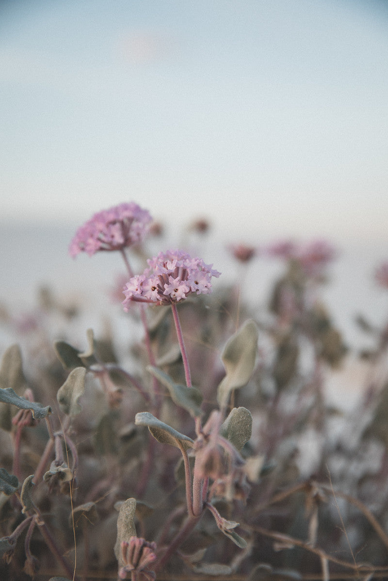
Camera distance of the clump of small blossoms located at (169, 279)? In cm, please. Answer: Around 34.7 cm.
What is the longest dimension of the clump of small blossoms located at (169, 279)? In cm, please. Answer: around 4.7 cm
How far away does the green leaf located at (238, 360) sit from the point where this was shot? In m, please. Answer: The camera is 0.330 m from the green leaf located at (238, 360).
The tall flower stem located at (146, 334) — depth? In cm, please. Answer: Around 44.2 cm.
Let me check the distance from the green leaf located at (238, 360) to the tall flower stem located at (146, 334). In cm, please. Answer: Estimated: 12.3 cm.
